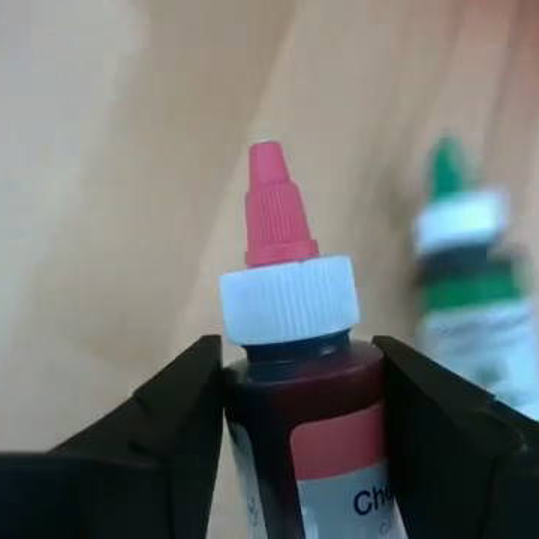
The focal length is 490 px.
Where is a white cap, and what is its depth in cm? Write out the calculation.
Position in the image: (288, 301)
Edges: (224, 312), (355, 291)
Apparent span = sqrt((355 - 224)**2 + (312 - 291)**2) = 133 px
Real span ~ 2.4 cm
Depth = focal length * real span / apparent span = 490 * 2.4 / 133 = 8.8 cm
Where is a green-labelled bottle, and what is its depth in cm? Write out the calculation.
Position in the image: (478, 336)
Edges: (422, 303), (522, 276)
Apparent span = sqrt((522 - 422)**2 + (303 - 276)**2) = 104 px
Real span ~ 3.3 cm
Depth = focal length * real span / apparent span = 490 * 3.3 / 104 = 15.5 cm
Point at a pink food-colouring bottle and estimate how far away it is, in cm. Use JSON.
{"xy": [304, 382], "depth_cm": 7.9}
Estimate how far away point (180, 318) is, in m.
0.166
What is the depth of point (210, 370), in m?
0.085
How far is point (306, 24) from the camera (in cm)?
20.2
